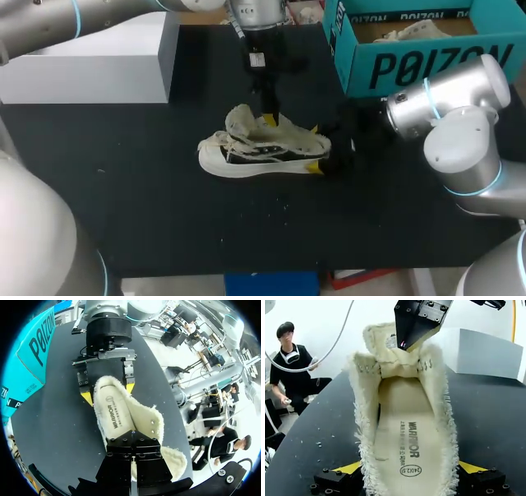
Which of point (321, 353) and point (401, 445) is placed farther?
point (321, 353)

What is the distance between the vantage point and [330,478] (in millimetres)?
62

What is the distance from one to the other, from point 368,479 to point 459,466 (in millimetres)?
69

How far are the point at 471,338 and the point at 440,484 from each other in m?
0.387

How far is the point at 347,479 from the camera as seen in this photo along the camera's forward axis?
0.226 ft

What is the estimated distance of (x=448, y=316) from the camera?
1212 mm

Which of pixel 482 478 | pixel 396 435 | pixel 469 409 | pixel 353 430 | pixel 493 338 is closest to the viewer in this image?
pixel 482 478

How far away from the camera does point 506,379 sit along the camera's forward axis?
13.60 inches

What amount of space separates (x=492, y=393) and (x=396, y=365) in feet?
0.764

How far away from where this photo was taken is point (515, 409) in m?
0.183

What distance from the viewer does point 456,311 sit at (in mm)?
1171

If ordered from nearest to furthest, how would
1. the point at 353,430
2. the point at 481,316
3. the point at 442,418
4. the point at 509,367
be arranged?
the point at 442,418 → the point at 353,430 → the point at 509,367 → the point at 481,316

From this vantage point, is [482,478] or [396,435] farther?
[396,435]

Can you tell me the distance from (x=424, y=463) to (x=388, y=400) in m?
0.096

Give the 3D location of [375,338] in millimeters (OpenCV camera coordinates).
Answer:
(-31, -89, 182)

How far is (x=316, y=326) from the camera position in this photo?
126.3 centimetres

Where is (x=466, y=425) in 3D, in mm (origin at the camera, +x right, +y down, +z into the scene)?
(100, 37, 163)

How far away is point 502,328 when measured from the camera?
1.132 metres

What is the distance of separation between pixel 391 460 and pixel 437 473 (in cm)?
4.0

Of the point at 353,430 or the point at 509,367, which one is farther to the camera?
the point at 509,367

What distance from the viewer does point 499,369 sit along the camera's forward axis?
347mm

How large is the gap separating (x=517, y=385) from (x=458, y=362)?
0.230m

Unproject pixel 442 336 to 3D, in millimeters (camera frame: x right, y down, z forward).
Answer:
(181, -256, 470)
